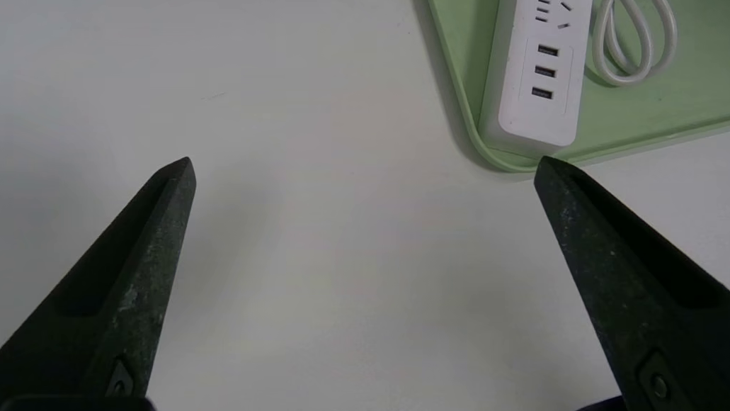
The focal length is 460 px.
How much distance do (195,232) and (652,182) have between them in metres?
0.296

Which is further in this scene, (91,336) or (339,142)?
(339,142)

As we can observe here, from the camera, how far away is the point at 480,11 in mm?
313

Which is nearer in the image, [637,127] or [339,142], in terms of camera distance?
[339,142]

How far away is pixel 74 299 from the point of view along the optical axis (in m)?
0.074

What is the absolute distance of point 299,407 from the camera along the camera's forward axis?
264 mm

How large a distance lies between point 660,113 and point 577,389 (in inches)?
7.45

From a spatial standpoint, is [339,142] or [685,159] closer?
[339,142]

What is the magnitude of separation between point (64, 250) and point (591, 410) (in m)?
0.326

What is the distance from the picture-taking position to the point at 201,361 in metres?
0.259

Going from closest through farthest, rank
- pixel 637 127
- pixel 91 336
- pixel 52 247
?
pixel 91 336
pixel 52 247
pixel 637 127

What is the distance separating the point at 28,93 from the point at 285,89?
160 millimetres

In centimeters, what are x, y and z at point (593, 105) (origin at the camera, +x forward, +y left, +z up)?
(31.5, -15.2, 6.7)

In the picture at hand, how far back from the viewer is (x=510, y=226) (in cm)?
29.8

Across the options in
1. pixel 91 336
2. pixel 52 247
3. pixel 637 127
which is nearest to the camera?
pixel 91 336

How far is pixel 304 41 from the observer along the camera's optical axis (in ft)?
0.966

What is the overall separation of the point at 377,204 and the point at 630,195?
0.549 feet

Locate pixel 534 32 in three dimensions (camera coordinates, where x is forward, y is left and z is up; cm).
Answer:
(28.2, -10.3, 10.6)

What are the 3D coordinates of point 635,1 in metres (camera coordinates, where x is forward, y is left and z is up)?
(0.331, -0.191, 0.144)

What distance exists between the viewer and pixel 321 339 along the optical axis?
27.1cm

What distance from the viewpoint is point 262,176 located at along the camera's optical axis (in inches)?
10.95

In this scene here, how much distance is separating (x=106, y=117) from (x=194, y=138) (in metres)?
0.056

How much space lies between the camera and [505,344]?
0.287m
